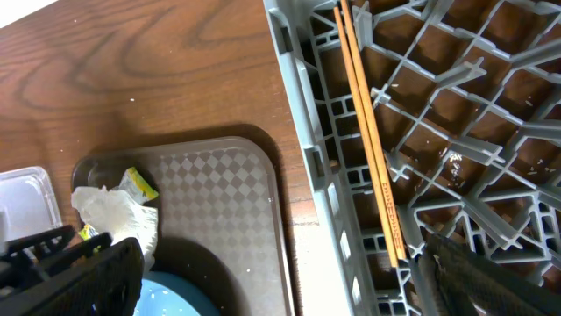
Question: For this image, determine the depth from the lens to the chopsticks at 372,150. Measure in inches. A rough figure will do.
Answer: 10

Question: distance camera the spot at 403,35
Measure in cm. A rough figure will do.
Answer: 25

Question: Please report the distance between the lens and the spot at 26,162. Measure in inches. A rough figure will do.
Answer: 17

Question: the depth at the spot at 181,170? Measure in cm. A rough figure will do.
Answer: 35

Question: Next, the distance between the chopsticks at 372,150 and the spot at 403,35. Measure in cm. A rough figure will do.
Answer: 11

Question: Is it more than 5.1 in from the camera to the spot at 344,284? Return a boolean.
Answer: true

